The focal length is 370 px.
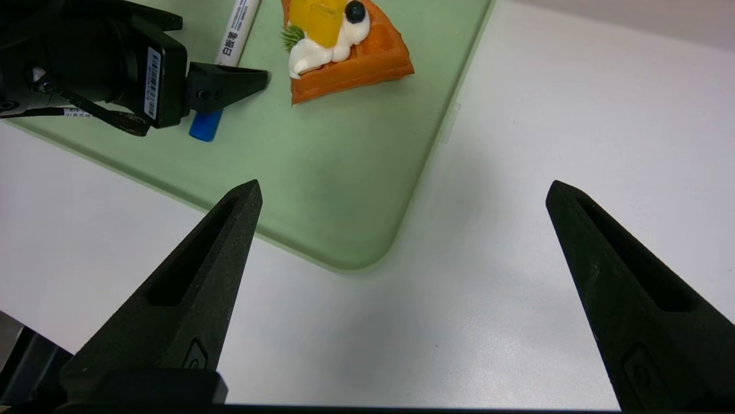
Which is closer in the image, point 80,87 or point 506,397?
point 80,87

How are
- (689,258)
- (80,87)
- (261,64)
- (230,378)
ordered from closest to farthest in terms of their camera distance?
(80,87) < (689,258) < (230,378) < (261,64)

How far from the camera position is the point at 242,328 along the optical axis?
0.866 feet

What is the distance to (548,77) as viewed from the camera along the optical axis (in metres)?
0.254

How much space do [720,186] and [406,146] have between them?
0.194 metres

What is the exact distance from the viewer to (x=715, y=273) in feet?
0.719

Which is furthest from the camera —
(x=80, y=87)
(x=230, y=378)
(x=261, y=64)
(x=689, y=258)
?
(x=261, y=64)

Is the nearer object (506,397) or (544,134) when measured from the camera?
(506,397)

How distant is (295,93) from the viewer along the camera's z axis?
0.259m

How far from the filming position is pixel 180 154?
293mm

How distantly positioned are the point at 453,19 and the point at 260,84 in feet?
0.492

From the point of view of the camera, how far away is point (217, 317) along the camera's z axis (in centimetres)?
8.5

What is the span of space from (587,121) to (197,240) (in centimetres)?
25.1

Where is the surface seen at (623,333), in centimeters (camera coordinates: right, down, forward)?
(5.2, 2.6, 7.6)

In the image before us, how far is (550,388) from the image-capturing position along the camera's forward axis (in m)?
0.225

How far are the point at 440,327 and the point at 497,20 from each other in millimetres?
218

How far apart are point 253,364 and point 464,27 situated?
283mm

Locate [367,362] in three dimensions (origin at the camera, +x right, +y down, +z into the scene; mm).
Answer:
(-2, 101, 246)

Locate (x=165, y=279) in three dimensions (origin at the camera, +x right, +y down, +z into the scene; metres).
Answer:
(-0.043, 0.015, 0.078)

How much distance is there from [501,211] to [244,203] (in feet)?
0.612

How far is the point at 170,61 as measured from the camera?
20.7cm

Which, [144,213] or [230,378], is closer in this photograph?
[230,378]

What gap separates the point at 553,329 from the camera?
22.9 centimetres
